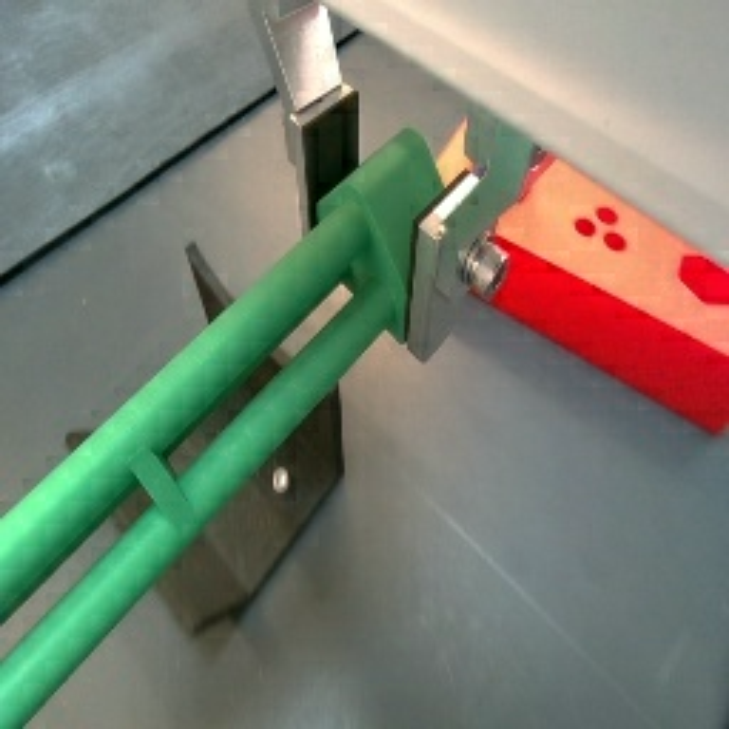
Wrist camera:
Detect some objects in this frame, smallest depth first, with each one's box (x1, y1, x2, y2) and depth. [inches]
- dark metal bracket: [114, 245, 345, 632], 9.8 in
- red box: [493, 159, 729, 433], 11.2 in

